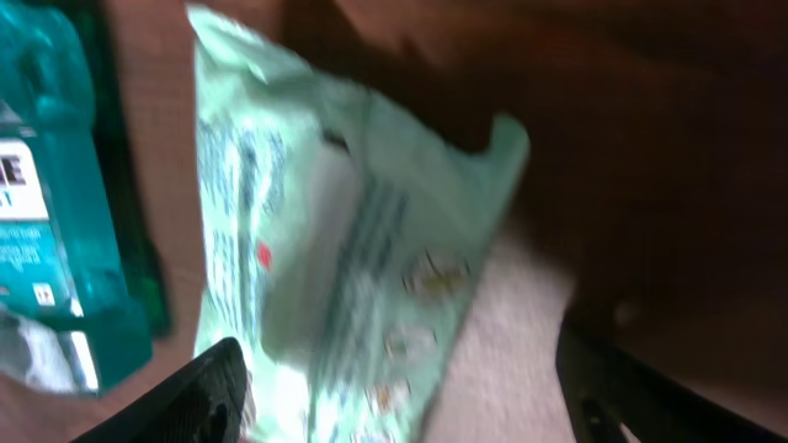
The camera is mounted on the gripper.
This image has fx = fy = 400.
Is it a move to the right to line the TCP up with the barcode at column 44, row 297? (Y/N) N
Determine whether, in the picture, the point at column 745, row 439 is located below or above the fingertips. In the picture, the point at column 745, row 439 is below the fingertips.
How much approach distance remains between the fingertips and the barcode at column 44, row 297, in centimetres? 3.9 centimetres along the approach axis.
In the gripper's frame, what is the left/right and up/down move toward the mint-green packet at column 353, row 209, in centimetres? Go 0.8 centimetres to the left and 3.7 centimetres up.
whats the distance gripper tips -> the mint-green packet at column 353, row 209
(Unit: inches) It's 1.5 inches.
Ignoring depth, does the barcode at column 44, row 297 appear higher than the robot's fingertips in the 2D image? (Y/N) Y.
